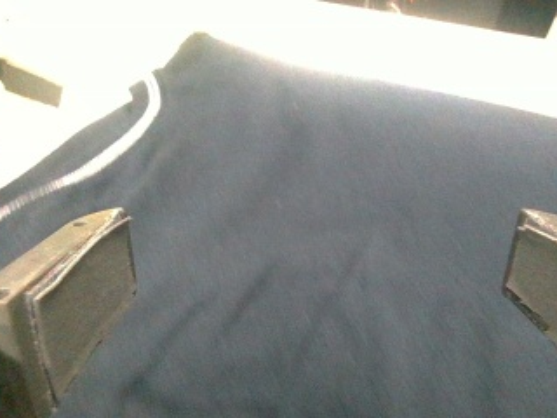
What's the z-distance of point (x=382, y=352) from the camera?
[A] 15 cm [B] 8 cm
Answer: A
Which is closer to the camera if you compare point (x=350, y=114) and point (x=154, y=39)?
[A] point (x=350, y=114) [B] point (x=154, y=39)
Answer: A
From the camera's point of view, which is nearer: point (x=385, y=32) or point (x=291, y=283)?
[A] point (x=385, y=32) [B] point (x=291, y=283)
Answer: B
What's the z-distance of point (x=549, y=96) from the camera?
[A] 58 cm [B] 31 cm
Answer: B
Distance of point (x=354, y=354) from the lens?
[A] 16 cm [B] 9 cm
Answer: A
